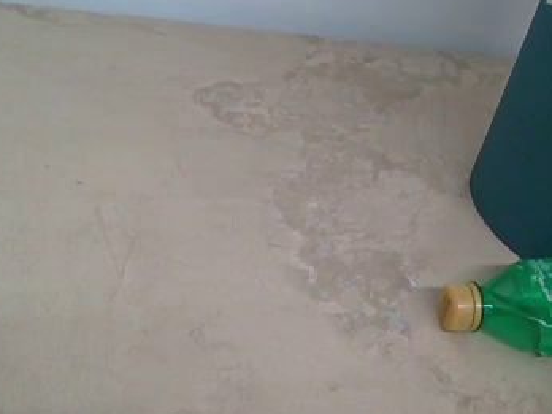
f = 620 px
Q: If the image were mirrored left-to-right, which side would the yellow cap at x=460, y=305 be on relative to the green bottle at x=551, y=308, left or right?
A: right
Q: Does the green bottle at x=551, y=308 need a smaller clear spot on the shelf than the yellow cap at x=460, y=305 before the robot sets it down?
A: no
Q: Sweeping a sheet leftward across the whole view, which ends up covered first: the green bottle at x=551, y=308 or the yellow cap at x=460, y=305?
A: the green bottle
Q: Answer false or true: the green bottle at x=551, y=308 would be the longer one if set beside the yellow cap at x=460, y=305.
A: true
